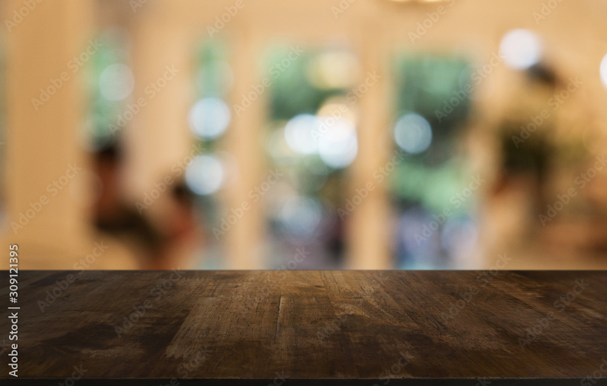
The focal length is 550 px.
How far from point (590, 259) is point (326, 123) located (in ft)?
7.80

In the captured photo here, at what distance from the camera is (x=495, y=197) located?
14.5 feet

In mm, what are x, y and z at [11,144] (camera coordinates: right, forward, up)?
(-1885, 3551, 313)

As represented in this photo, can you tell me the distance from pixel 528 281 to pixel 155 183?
3614 mm

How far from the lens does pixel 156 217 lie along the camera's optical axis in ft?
13.9

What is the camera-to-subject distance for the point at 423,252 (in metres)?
4.40

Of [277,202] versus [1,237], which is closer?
[1,237]

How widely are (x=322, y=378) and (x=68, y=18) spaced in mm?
3647

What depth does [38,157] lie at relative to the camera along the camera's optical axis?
357cm

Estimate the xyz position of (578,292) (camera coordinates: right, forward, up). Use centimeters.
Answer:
(51, 102, -18)

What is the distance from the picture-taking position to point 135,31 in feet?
14.0

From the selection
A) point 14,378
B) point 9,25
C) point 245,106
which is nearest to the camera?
point 14,378

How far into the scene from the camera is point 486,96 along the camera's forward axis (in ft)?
14.3

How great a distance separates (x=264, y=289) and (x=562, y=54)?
428 centimetres

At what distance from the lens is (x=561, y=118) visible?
450 centimetres

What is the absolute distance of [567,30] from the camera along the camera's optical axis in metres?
4.45

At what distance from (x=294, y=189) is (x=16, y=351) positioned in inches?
147

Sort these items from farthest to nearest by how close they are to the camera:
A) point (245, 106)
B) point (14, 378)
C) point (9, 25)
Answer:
point (245, 106), point (9, 25), point (14, 378)

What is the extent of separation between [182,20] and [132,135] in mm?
980

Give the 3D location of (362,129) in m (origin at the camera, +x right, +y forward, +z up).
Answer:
(0.46, 4.28, 0.50)

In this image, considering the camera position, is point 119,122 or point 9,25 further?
point 119,122

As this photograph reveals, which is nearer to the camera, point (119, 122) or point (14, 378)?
point (14, 378)

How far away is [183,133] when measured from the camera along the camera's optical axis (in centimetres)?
436
